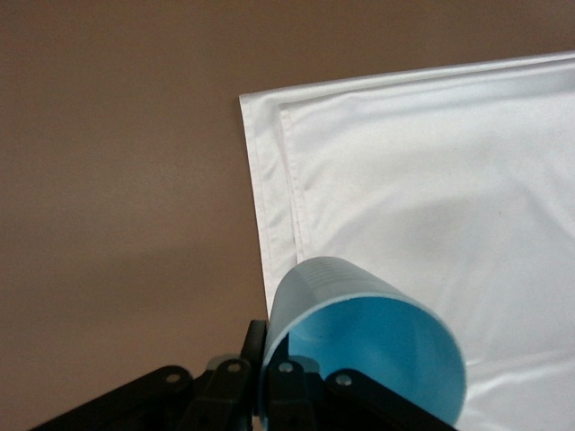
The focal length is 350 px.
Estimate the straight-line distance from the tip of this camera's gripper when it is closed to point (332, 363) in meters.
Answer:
0.054

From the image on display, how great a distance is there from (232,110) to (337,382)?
0.346m

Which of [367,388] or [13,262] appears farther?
[13,262]

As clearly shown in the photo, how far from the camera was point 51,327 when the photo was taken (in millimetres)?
421

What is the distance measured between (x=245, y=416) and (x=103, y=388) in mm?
415

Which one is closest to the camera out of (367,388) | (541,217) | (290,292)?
(367,388)

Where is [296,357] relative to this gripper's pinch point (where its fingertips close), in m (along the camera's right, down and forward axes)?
(0.013, -0.007, -0.025)

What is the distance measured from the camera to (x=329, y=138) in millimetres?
397

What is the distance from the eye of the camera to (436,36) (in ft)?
1.281

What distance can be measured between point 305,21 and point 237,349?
0.393 m

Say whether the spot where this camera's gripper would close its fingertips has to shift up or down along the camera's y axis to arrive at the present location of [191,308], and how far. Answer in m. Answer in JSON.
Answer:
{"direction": "down", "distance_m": 0.046}

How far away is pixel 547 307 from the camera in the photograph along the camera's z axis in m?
0.427

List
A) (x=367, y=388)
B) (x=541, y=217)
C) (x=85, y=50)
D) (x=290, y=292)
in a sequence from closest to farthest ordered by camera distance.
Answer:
(x=367, y=388) → (x=290, y=292) → (x=85, y=50) → (x=541, y=217)

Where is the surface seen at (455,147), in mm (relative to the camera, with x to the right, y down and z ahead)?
(191, -83, 402)

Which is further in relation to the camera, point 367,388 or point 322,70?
point 322,70

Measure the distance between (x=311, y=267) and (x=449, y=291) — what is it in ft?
0.973

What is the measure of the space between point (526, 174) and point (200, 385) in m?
0.439

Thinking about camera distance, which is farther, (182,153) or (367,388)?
(182,153)

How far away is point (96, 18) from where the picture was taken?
38.4 centimetres

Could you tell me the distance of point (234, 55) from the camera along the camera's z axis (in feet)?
1.279

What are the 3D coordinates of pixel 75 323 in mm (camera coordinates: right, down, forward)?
(-262, 127, 421)

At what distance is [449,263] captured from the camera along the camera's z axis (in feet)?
1.374

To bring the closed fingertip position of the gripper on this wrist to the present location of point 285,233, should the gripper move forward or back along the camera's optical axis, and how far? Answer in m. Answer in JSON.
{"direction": "forward", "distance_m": 0.247}

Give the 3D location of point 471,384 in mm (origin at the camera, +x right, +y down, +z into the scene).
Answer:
(229, 210, 438)

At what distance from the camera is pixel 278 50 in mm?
390

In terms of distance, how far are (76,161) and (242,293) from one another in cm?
24.6

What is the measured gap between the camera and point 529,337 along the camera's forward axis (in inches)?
16.99
